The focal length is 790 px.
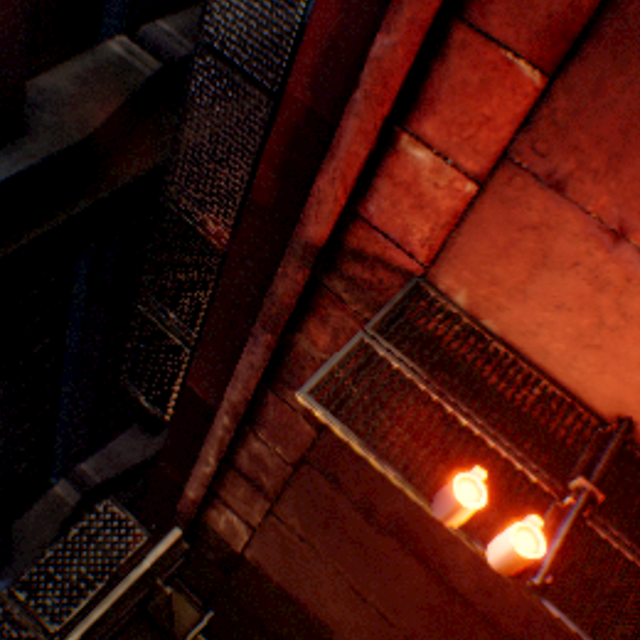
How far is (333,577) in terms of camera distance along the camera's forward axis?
42.6 feet

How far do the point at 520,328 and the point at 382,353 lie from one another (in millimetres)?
1450

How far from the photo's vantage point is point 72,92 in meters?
17.3

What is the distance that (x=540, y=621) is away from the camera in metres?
10.3

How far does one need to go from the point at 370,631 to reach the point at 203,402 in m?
4.66

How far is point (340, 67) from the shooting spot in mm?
7635

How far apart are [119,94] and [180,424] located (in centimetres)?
838

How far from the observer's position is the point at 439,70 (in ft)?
22.3

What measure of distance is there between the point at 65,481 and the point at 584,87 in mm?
37191

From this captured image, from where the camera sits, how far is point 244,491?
43.0 feet

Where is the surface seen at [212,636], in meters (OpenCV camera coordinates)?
(-2.47, 7.09, 17.89)

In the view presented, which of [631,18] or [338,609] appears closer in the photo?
[631,18]

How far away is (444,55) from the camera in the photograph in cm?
671

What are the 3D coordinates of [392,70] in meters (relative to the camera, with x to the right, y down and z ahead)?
(0.62, -2.20, 6.88)

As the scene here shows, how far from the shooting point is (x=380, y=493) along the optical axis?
35.7ft

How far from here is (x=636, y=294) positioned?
6.97 metres

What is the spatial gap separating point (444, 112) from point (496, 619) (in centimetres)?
711

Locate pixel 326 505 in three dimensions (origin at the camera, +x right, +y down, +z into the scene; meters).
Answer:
(0.05, 2.76, 11.91)

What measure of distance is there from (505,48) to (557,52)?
424 millimetres
